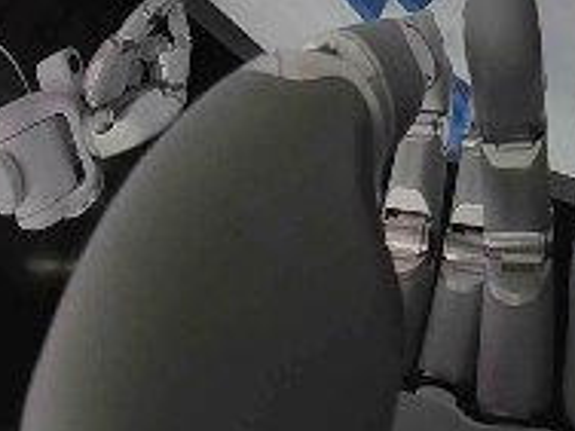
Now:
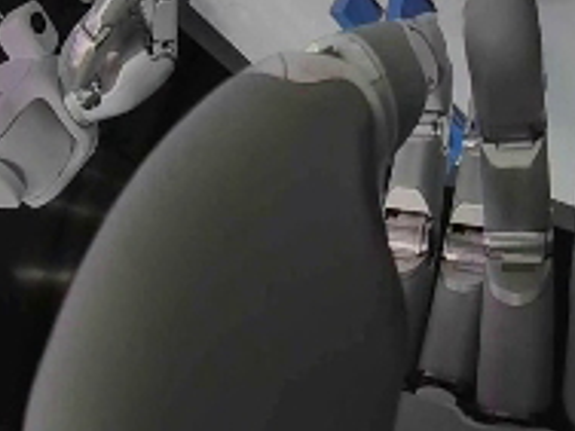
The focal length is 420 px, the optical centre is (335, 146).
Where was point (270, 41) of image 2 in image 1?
[279, 25]
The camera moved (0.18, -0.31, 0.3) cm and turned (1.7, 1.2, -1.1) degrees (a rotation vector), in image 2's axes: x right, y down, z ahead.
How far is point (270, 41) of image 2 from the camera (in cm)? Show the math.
Match in image 1: (279, 25)
Lens distortion: too large to triangulate
Estimated depth ≈ 36.0 cm
